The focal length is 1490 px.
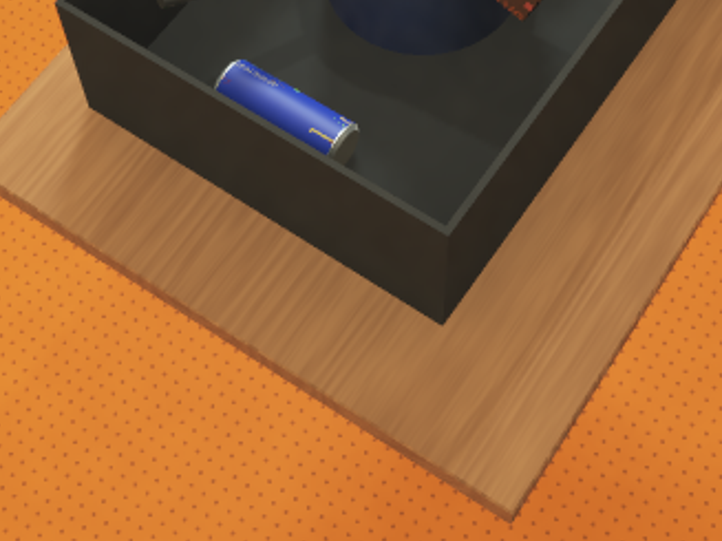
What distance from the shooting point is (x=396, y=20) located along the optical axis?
1373mm

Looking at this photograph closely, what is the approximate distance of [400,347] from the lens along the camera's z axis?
50.95 inches

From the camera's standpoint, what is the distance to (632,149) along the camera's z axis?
54.10 inches

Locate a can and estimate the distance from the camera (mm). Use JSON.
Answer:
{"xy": [290, 109], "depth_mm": 1335}

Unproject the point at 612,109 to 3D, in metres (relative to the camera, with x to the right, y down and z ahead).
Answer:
(0.232, -0.149, 1.393)

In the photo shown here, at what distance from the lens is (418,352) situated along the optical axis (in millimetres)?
1292

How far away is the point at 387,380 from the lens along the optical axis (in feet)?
4.20

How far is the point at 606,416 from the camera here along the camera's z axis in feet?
7.25

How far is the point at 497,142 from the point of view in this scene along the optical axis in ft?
4.52

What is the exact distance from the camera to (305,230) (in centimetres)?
131.9
